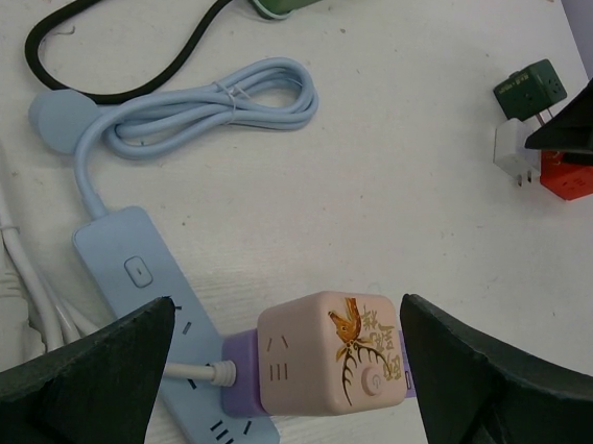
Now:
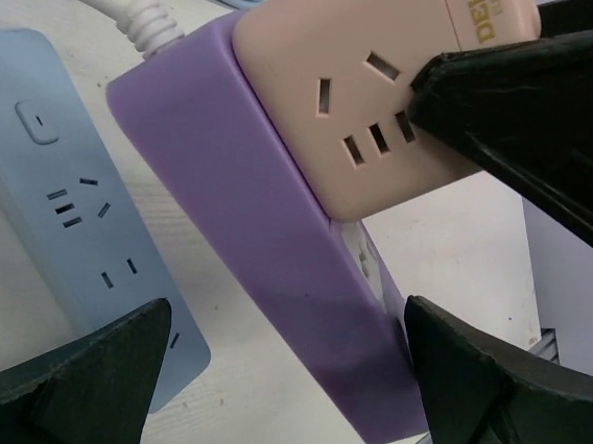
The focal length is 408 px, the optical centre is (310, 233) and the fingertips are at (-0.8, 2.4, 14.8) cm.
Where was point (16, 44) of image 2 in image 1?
[124, 219]
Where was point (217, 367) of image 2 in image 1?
out of view
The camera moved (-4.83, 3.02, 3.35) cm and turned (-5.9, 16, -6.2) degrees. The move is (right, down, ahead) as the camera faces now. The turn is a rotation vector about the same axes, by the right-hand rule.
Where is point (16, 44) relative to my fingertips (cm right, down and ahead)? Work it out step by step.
Match in image 1: (124, 219)
Lens distortion: small
Corrected for the turn = (124, 219) rotated by (5.9, -16, 6.2) degrees = (-36, 138)
Disparity in y = 138 - 44 = 94 px
Pixels from centre = 138 - 233 = -95 px
Depth = (focal length · move down - pixels from centre · move ahead) / disparity = (408 · 3.02 - (-95) · 3.35) / 94 = (1232.16 - (-318.25)) / 94 = 1550.41 / 94 = 16.5 cm
Right of the camera ≈ -12.1 cm
Down from the camera ≈ -7.8 cm
From the fingertips = (right, down, depth) - fingertips = (-12.1, -7.8, 16.5) - (-0.8, 2.4, 14.8) = (-11.3, -10.2, 1.7) cm
Is that point where the fingertips would close? no
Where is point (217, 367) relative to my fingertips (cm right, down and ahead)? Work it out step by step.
Match in image 1: out of view, so can't triangulate
Depth ≈ 24.1 cm
Right of the camera = (x - centre x) · depth / focal length = (217 - 310) · 24.1 / 408 = -5.5 cm
Down from the camera = (y - centre y) · depth / focal length = (367 - 233) · 24.1 / 408 = 7.9 cm
From the fingertips = (right, down, depth) - fingertips = (-5.5, 7.9, 24.1) - (-0.8, 2.4, 14.8) = (-4.7, 5.5, 9.3) cm
Is that point where the fingertips would close? no
